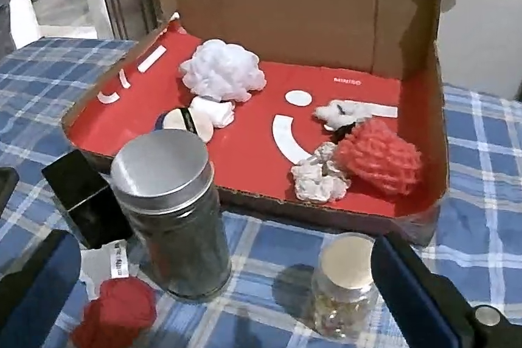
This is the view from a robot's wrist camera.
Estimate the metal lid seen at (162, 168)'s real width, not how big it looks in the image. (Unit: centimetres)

5.4

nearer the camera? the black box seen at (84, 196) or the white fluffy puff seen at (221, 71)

black box

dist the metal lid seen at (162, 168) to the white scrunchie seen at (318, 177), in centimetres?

15.5

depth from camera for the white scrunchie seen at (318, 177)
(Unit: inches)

12.1

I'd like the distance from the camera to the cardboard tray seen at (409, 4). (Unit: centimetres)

39.0

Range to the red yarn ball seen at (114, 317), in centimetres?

23.0

